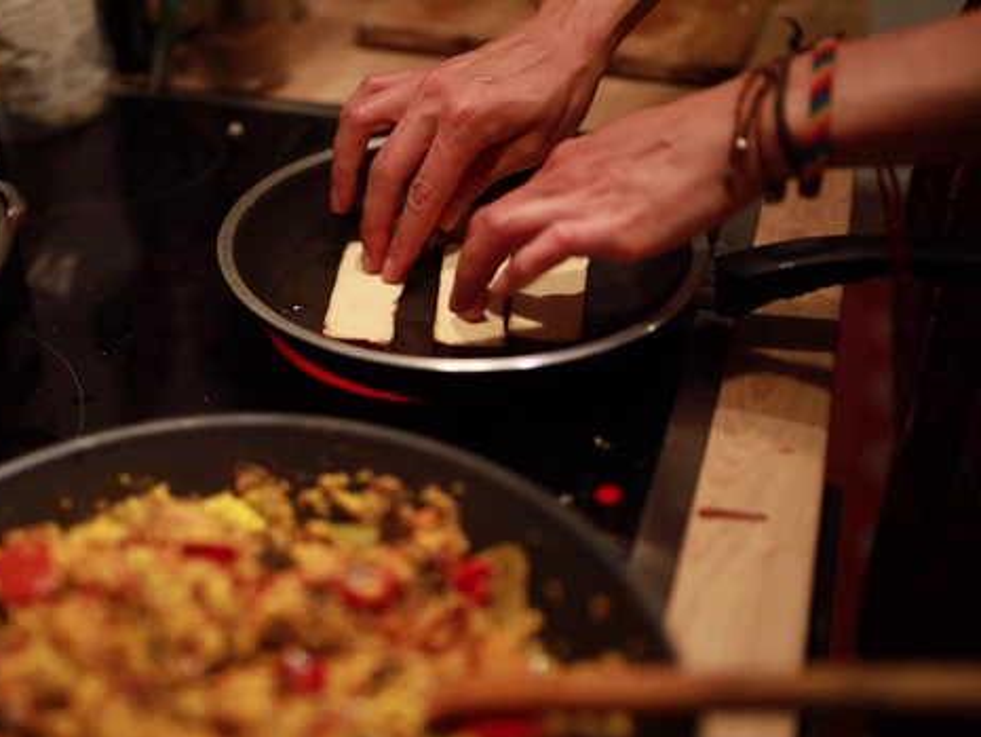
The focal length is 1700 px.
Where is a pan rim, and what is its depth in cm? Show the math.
Pixel: (437, 362)
Opposite edges: (218, 265), (665, 324)
Span in the image = sqrt((665 - 218)^2 + (324 - 265)^2) = 451 px
Actual span ≈ 22.1 cm
Distance from the camera = focal length * actual span / span in the image = 1700 * 22.1 / 451 = 83.3 cm
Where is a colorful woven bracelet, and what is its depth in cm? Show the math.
Pixel: (817, 121)
Opposite edges: (809, 197), (828, 39)
Span in the image = sqrt((828 - 809)^2 + (197 - 39)^2) = 159 px
Actual span ≈ 6.9 cm
Distance from the camera = focal length * actual span / span in the image = 1700 * 6.9 / 159 = 73.8 cm
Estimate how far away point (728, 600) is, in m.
0.727
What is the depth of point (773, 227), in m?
0.969
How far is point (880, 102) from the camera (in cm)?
72.9
